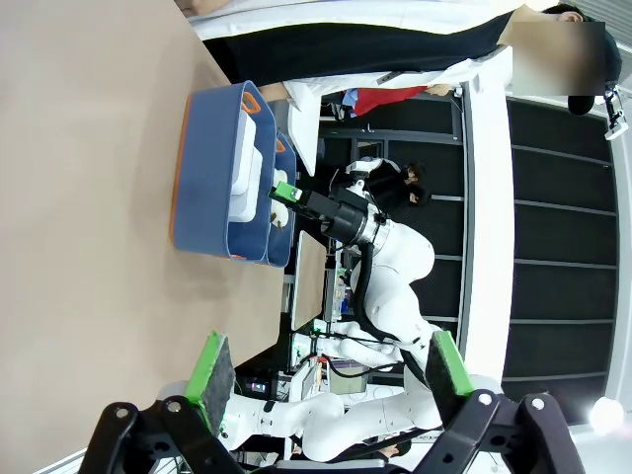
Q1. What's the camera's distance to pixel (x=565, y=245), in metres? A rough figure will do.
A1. Roughly 3.86 m.

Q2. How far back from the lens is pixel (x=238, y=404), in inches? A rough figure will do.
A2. Roughly 38 in.

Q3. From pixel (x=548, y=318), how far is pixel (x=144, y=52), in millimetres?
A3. Roughly 4868 mm.

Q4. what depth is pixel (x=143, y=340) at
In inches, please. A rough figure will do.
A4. Roughly 17 in.

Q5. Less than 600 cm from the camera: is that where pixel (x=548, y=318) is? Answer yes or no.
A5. Yes.

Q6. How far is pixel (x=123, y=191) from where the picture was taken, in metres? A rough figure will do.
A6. Roughly 0.38 m.

